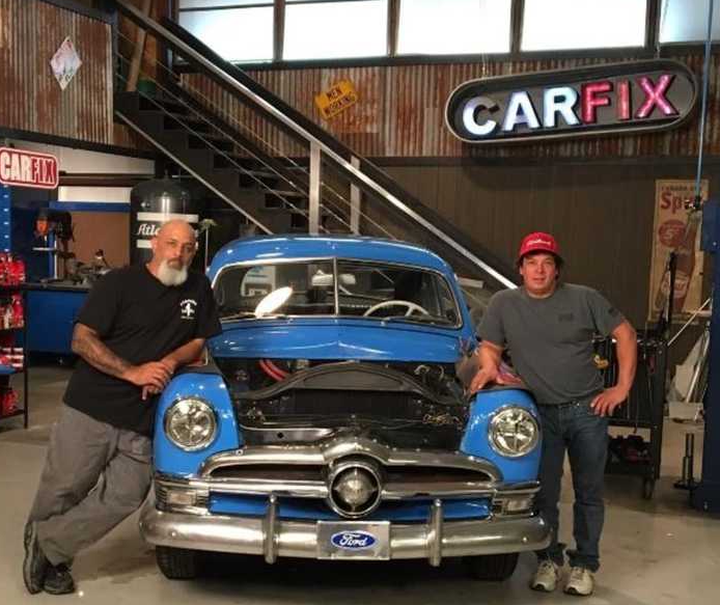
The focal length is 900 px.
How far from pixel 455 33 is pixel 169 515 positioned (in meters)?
8.25

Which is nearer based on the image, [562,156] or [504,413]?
[504,413]

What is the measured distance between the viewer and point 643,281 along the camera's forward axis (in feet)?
32.8

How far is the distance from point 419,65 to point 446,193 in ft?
5.10

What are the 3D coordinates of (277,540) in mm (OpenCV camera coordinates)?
(-327, 941, 3560)

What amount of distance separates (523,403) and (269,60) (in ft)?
27.9

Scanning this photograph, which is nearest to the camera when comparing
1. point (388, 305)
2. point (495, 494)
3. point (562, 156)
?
point (495, 494)

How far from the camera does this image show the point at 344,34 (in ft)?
36.5

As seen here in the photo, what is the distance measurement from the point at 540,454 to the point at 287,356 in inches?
53.8

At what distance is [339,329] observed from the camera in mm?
4715

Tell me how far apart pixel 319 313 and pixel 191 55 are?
621cm

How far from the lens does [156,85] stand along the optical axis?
10650 mm

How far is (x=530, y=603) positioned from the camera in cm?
406

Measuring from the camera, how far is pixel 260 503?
146 inches

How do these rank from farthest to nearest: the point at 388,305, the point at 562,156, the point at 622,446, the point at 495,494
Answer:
the point at 562,156 > the point at 622,446 > the point at 388,305 > the point at 495,494

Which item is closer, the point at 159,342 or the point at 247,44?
the point at 159,342

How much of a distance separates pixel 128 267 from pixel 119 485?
973 millimetres

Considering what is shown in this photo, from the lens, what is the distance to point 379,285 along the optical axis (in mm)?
5328

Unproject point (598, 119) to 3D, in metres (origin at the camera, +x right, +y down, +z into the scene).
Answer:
(2.58, -1.98, 9.73)

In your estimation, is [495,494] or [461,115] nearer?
[495,494]

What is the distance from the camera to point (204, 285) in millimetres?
4190

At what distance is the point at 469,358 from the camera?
4.68 meters

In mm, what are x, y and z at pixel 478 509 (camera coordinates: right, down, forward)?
(502, 872, 3794)
